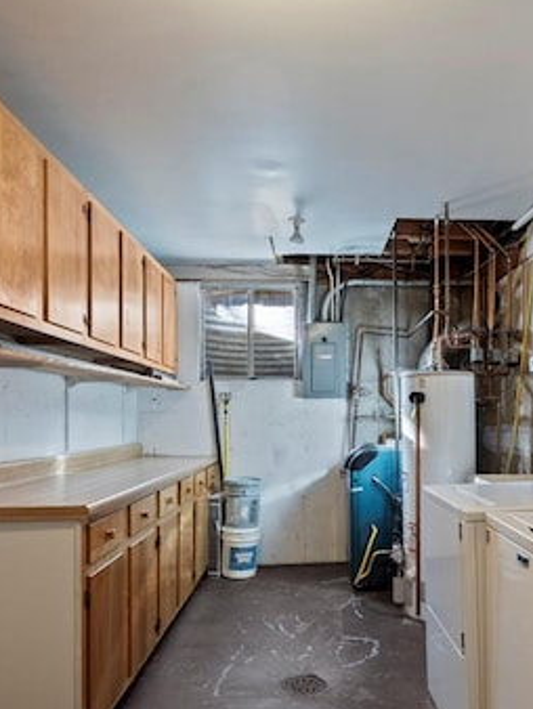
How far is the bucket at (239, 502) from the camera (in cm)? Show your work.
Edges: (242, 477), (242, 528)
Physical span: about 37.5 cm
Span in pixels = 528 - 477 = 51 px
Focal length: about 540 px
Depth = focal length * physical span / span in pixels = 540 * 37.5 / 51 = 397.1 cm
